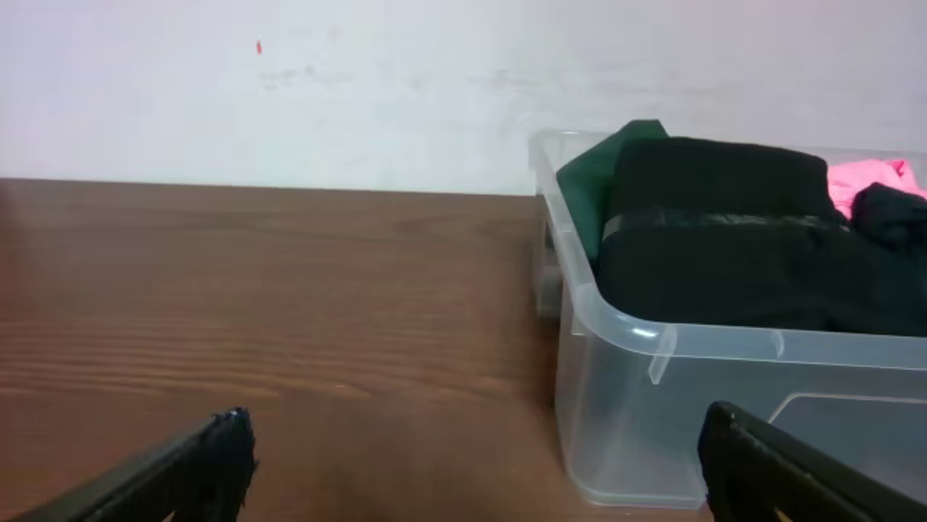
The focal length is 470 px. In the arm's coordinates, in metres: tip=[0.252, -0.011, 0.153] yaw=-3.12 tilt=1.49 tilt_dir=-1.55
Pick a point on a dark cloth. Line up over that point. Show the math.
Dark cloth: at (784, 274)
Going straight down, the gripper lands: below the picture
Offset right in the picture: about 0.155 m
Offset up in the picture: about 0.126 m
Picture right, in the arm's axes = (cos(yaw), sin(yaw)) = (cos(-3.12), sin(-3.12)) = (-1.000, -0.022)
Picture up, in the arm's axes = (-sin(yaw), cos(yaw)) = (0.022, -1.000)
Move = offset right * picture right + offset up * picture up = 0.155 * (-1.000, -0.022) + 0.126 * (0.022, -1.000) = (-0.152, -0.129) m
New position = tip + move = (0.252, -0.011) + (-0.152, -0.129) = (0.100, -0.140) m
Length of the move = sqrt((-0.152)^2 + (-0.129)^2) = 0.199 m
Lined up to begin with (within 0.02 m)? 0.199 >= 0.02, so no
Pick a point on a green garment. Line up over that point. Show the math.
Green garment: at (584, 176)
Going straight down, the gripper lands: below the picture
Offset right in the picture: about 0.084 m
Offset up in the picture: about 0.251 m
Picture right, in the arm's axes = (cos(yaw), sin(yaw)) = (cos(-3.12), sin(-3.12)) = (-1.000, -0.022)
Picture up, in the arm's axes = (-sin(yaw), cos(yaw)) = (0.022, -1.000)
Move = offset right * picture right + offset up * picture up = 0.084 * (-1.000, -0.022) + 0.251 * (0.022, -1.000) = (-0.078, -0.253) m
New position = tip + move = (0.252, -0.011) + (-0.078, -0.253) = (0.174, -0.264) m
Length of the move = sqrt((-0.078)^2 + (-0.253)^2) = 0.265 m
Lined up to begin with (within 0.02 m)? 0.265 >= 0.02, so no
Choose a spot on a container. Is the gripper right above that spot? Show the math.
Container: at (835, 384)
Going straight down, the gripper lands: below the picture
Offset right in the picture: about 0.162 m
Offset up in the picture: about 0.081 m
Picture right, in the arm's axes = (cos(yaw), sin(yaw)) = (cos(-3.12), sin(-3.12)) = (-1.000, -0.022)
Picture up, in the arm's axes = (-sin(yaw), cos(yaw)) = (0.022, -1.000)
Move = offset right * picture right + offset up * picture up = 0.162 * (-1.000, -0.022) + 0.081 * (0.022, -1.000) = (-0.160, -0.085) m
New position = tip + move = (0.252, -0.011) + (-0.160, -0.085) = (0.092, -0.096) m
Length of the move = sqrt((-0.160)^2 + (-0.085)^2) = 0.181 m
Lined up (within 0.02 m)? 0.181 >= 0.02, so no
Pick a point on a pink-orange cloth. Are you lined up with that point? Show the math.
Pink-orange cloth: at (850, 176)
Going straight down, the gripper lands: below the picture
Offset right in the picture: about 0.307 m
Offset up in the picture: about 0.290 m
Picture right, in the arm's axes = (cos(yaw), sin(yaw)) = (cos(-3.12), sin(-3.12)) = (-1.000, -0.022)
Picture up, in the arm's axes = (-sin(yaw), cos(yaw)) = (0.022, -1.000)
Move = offset right * picture right + offset up * picture up = 0.307 * (-1.000, -0.022) + 0.290 * (0.022, -1.000) = (-0.301, -0.297) m
New position = tip + move = (0.252, -0.011) + (-0.301, -0.297) = (-0.049, -0.308) m
Length of the move = sqrt((-0.301)^2 + (-0.297)^2) = 0.423 m
Lined up (within 0.02 m)? 0.423 >= 0.02, so no
